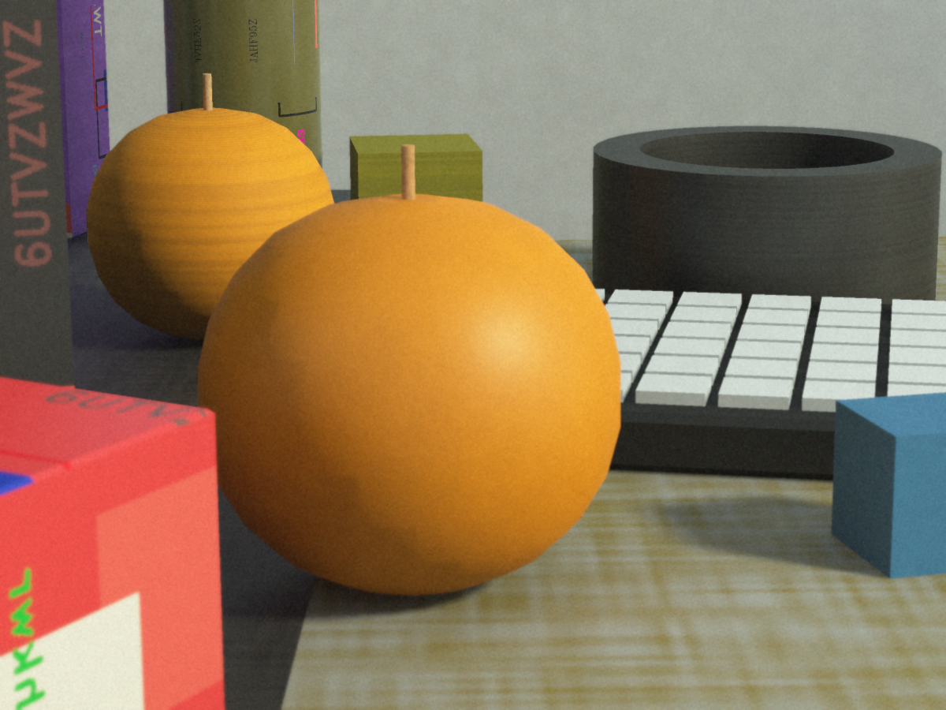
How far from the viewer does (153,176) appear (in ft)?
2.008

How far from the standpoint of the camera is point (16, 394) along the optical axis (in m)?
0.351

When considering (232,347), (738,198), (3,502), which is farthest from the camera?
(738,198)

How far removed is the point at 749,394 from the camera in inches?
20.27

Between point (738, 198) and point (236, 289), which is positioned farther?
point (738, 198)

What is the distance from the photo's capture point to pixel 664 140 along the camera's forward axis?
0.701m

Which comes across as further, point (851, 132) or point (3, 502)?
point (851, 132)

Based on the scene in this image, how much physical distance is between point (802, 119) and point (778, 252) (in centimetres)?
330.7

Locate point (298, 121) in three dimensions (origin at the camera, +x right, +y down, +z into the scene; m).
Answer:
(-0.058, -0.078, 0.749)

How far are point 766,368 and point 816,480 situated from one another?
0.133ft

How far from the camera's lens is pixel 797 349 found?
55.8 centimetres

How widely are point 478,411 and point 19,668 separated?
4.45 inches

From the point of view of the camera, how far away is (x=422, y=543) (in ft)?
1.328

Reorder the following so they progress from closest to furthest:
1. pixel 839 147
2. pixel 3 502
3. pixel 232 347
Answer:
pixel 3 502
pixel 232 347
pixel 839 147

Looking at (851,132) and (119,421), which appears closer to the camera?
(119,421)

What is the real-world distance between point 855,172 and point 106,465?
357 mm

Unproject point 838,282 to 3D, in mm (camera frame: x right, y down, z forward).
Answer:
(103, -20, 635)

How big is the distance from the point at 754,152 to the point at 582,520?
26.3cm

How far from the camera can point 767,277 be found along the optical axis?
0.633 metres

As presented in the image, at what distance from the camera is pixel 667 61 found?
12.351 feet

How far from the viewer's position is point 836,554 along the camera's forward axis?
18.02 inches

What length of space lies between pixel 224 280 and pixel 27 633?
0.310 metres

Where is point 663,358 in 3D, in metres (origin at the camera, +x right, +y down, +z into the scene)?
(0.046, 0.001, 0.549)
